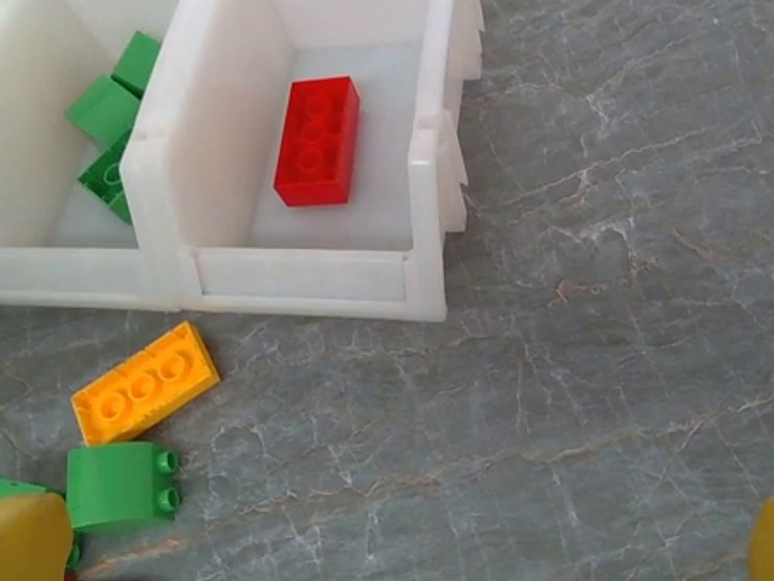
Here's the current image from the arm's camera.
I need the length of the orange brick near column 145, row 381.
6.7 cm
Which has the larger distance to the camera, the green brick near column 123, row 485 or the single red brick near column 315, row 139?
the single red brick
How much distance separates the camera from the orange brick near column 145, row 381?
30.7 cm
